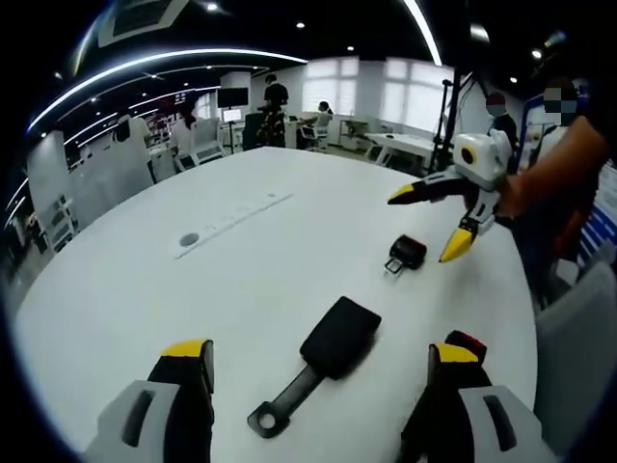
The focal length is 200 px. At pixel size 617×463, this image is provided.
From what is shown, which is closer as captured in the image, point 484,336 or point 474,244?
point 484,336

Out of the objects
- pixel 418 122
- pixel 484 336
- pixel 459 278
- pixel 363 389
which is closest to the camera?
pixel 363 389

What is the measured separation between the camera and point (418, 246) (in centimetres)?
28.4

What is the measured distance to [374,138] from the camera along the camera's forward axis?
1.810 meters

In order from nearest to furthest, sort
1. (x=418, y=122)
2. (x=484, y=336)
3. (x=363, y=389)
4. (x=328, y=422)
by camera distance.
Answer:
(x=328, y=422)
(x=363, y=389)
(x=484, y=336)
(x=418, y=122)

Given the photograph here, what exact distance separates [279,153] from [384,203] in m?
0.608

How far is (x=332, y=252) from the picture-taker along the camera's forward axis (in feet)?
1.007

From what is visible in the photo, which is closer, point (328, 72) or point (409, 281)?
point (409, 281)

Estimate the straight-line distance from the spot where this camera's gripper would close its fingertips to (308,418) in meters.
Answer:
0.088

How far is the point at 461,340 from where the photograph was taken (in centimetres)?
15.5

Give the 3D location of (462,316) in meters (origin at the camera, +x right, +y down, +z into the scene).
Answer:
(0.188, 0.089, 0.209)

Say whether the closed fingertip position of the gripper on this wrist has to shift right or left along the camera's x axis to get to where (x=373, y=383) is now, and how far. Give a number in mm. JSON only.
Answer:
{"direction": "right", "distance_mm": 48}

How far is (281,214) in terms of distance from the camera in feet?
1.290

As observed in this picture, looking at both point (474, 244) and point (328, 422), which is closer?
point (328, 422)

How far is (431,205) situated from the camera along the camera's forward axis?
0.469m

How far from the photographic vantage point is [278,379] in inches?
6.25

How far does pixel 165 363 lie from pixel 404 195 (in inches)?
11.56

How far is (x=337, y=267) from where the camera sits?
0.921 feet

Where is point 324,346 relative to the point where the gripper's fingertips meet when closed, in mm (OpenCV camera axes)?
(1, 27, 49)

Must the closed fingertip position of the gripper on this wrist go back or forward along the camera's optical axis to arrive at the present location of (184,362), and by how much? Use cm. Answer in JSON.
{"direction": "back", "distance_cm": 4.7}

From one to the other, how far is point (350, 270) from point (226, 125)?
3817mm

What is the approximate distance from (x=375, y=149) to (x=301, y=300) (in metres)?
2.531

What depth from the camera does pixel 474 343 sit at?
0.481 feet

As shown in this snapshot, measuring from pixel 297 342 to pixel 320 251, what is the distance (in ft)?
0.493

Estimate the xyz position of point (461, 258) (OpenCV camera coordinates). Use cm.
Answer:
(25.7, 1.7, 30.5)

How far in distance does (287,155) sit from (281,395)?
33.94 inches

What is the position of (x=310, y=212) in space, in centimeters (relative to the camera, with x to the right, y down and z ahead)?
(-1.6, -7.1, 39.9)
